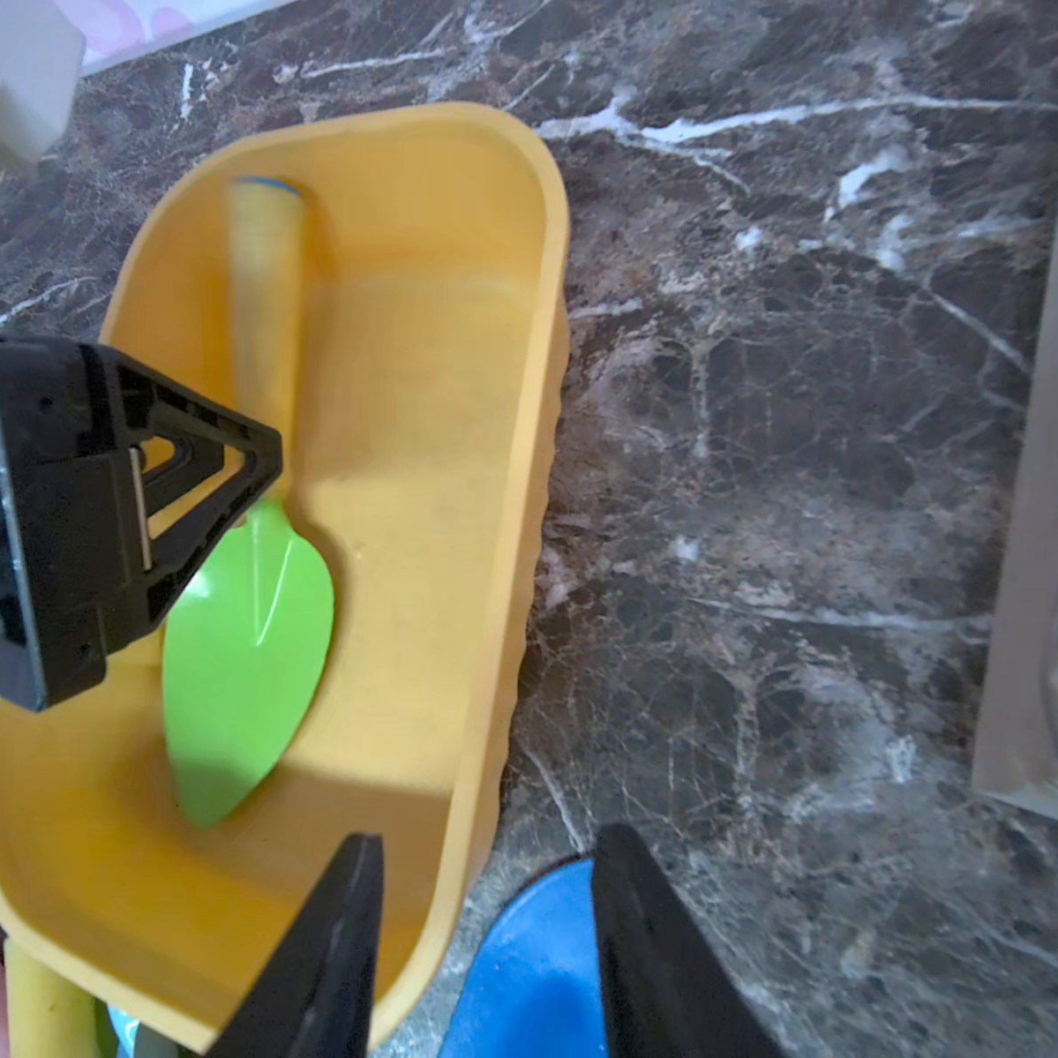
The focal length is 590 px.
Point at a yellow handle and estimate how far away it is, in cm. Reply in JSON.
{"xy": [267, 206], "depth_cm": 21.3}
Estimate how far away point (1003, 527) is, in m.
0.166
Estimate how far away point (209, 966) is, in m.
0.154
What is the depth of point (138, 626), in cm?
13.5
